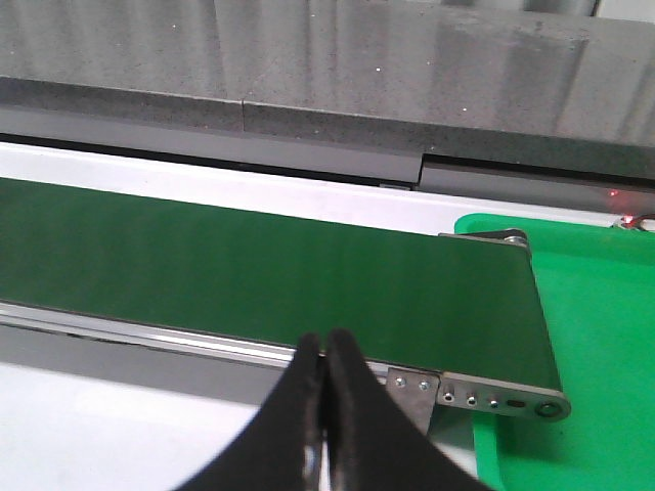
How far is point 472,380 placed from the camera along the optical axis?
32.1cm

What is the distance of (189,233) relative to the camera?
432 millimetres

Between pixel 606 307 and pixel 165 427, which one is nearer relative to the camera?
pixel 165 427

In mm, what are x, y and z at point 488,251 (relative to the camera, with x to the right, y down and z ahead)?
(140, 15, 430)

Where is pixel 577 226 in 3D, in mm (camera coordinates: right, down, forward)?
(264, -7, 529)

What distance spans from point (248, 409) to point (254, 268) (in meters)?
0.11

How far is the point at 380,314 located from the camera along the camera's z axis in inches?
14.37

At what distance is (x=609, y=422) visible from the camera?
14.82 inches

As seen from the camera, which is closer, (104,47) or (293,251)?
(293,251)

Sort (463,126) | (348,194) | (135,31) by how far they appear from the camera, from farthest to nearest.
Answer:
(135,31), (348,194), (463,126)

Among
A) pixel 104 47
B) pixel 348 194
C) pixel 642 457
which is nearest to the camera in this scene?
pixel 642 457

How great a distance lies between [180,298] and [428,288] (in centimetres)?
18.6

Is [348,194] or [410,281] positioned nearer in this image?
[410,281]

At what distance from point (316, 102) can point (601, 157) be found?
327 millimetres

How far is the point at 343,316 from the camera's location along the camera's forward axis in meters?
0.36

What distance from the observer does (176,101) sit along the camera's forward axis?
0.60m

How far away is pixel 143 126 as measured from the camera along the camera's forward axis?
63.8 centimetres

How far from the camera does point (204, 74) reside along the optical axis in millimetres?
662

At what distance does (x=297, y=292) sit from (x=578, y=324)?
26.3cm

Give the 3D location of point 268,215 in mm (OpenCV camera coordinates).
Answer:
(-51, -17, 458)

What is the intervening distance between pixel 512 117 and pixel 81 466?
549 millimetres

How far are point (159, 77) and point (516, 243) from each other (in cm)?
47.7

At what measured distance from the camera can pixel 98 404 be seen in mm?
380
